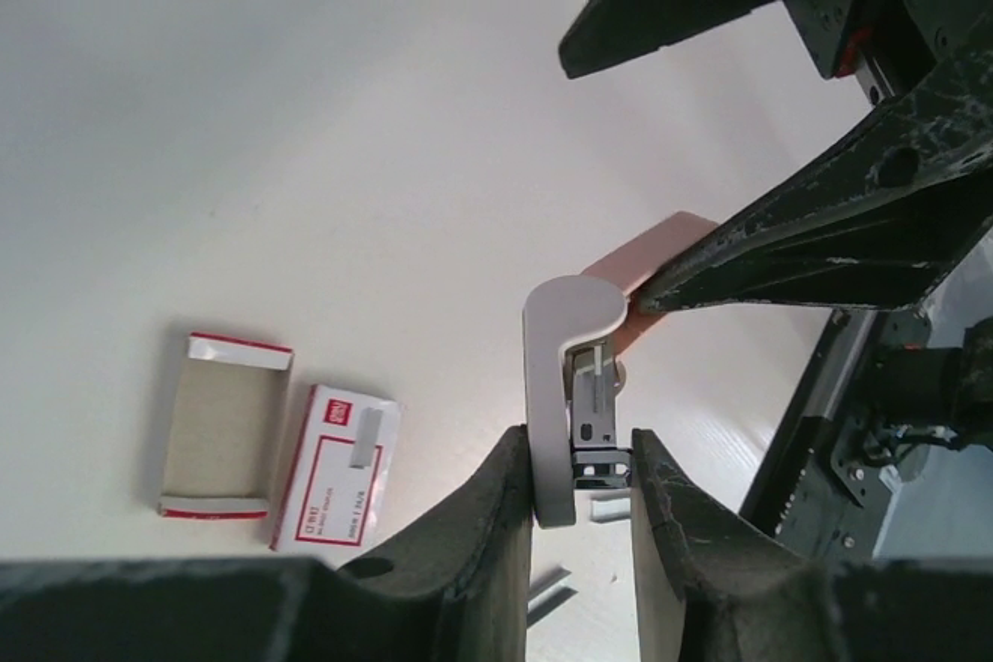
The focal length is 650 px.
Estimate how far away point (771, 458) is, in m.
0.47
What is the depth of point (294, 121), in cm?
27.2
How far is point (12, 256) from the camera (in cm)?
21.6
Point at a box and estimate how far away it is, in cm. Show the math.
Location: (331, 500)
Endpoints: (293, 466), (384, 486)
Size in the image = sqrt((384 - 293)^2 + (486 - 466)^2) = 93 px
Physical size: about 3.7 cm
Distance from the camera = focal length * physical size / size in the image = 650 * 3.7 / 93 = 25.9 cm
